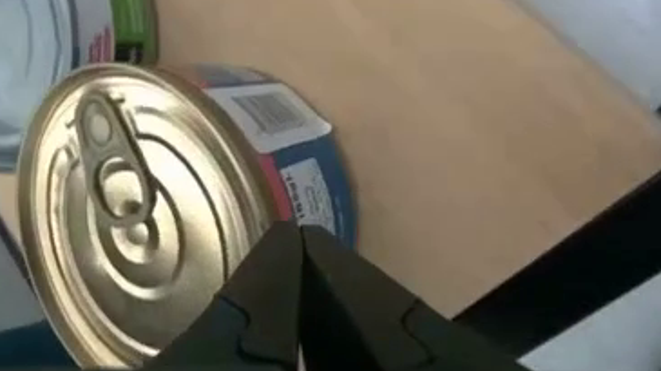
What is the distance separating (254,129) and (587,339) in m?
0.217

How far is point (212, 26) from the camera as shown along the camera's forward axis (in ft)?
0.514

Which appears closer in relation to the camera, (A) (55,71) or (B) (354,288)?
(B) (354,288)

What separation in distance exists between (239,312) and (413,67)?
80mm

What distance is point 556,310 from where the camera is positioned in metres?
0.102

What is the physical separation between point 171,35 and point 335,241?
3.87 inches

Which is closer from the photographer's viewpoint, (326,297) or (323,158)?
(326,297)

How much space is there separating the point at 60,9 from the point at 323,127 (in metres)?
0.075

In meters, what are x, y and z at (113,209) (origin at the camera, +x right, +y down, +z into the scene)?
(-0.050, 0.006, 0.131)

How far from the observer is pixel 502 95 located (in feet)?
0.413

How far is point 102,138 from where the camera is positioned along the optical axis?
0.127m

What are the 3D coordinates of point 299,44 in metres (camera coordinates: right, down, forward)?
(-0.008, -0.035, 0.145)

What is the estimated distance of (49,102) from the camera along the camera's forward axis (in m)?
0.132

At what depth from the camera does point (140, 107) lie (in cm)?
12.3

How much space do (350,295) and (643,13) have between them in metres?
0.217

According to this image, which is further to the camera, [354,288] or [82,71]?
[82,71]

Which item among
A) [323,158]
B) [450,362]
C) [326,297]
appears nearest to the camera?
[450,362]

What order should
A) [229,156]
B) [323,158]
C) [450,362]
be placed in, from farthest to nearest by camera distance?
1. [323,158]
2. [229,156]
3. [450,362]

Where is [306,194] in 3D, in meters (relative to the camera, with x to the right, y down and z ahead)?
(-0.006, 0.002, 0.132)

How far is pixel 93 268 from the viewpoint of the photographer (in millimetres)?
138

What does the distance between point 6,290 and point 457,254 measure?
2.428 metres

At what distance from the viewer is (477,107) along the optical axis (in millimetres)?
129

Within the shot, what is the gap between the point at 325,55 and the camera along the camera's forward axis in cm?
14.2
